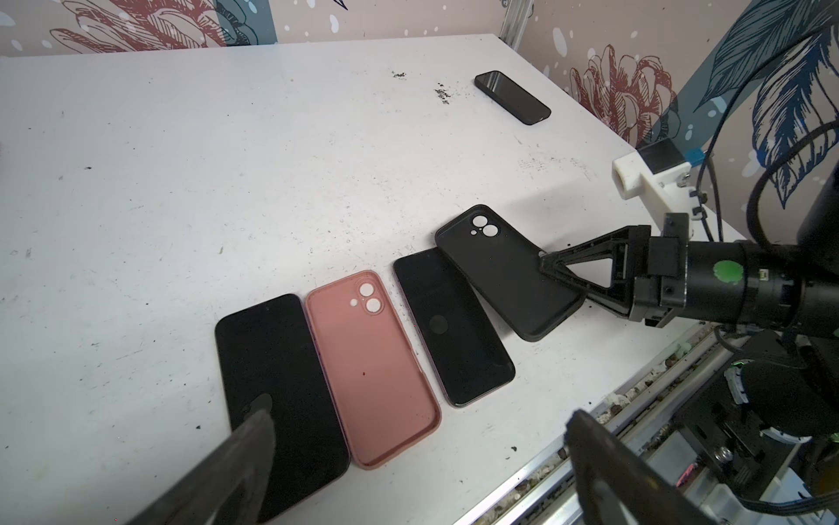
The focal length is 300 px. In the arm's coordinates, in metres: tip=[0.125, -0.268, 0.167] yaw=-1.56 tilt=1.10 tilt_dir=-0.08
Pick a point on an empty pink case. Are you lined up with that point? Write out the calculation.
Empty pink case: pixel (372, 363)
Going straight down, the gripper lands at: (378, 462)
Gap right in the picture ~ -0.010 m
Gap up in the picture ~ 0.068 m
Picture right, in the arm's axes = (cos(yaw), sin(yaw)) = (cos(-1.56), sin(-1.56)) = (0.011, -1.000)
Picture up, in the arm's axes = (-sin(yaw), cos(yaw)) = (1.000, 0.011)
Move = gap right * picture right + gap up * picture up = -0.010 * (0.011, -1.000) + 0.068 * (1.000, 0.011) = (0.068, 0.011) m
New position = tip + move = (0.125, -0.268) + (0.068, 0.011) = (0.193, -0.257) m
Distance to move = sqrt(0.068**2 + 0.011**2) = 0.069 m
Lined up (within 0.02 m)? 0.069 >= 0.02, so no
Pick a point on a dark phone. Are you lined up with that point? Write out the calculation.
Dark phone: pixel (277, 395)
Going straight down, the gripper lands at: (378, 462)
Gap right in the picture ~ -0.082 m
Gap up in the picture ~ 0.041 m
Picture right, in the arm's axes = (cos(yaw), sin(yaw)) = (cos(-1.56), sin(-1.56)) = (0.011, -1.000)
Picture up, in the arm's axes = (-sin(yaw), cos(yaw)) = (1.000, 0.011)
Move = gap right * picture right + gap up * picture up = -0.082 * (0.011, -1.000) + 0.041 * (1.000, 0.011) = (0.040, 0.082) m
New position = tip + move = (0.125, -0.268) + (0.040, 0.082) = (0.165, -0.186) m
Distance to move = sqrt(0.040**2 + 0.082**2) = 0.091 m
Lined up (within 0.02 m)? 0.091 >= 0.02, so no
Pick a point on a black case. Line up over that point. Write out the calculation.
Black case: pixel (504, 273)
Going straight down, the gripper lands at: (378, 462)
Gap right in the picture ~ 0.114 m
Gap up in the picture ~ 0.145 m
Picture right, in the arm's axes = (cos(yaw), sin(yaw)) = (cos(-1.56), sin(-1.56)) = (0.011, -1.000)
Picture up, in the arm's axes = (-sin(yaw), cos(yaw)) = (1.000, 0.011)
Move = gap right * picture right + gap up * picture up = 0.114 * (0.011, -1.000) + 0.145 * (1.000, 0.011) = (0.146, -0.112) m
New position = tip + move = (0.125, -0.268) + (0.146, -0.112) = (0.271, -0.380) m
Distance to move = sqrt(0.146**2 + (-0.112)**2) = 0.184 m
Lined up to begin with (within 0.02 m)? 0.184 >= 0.02, so no
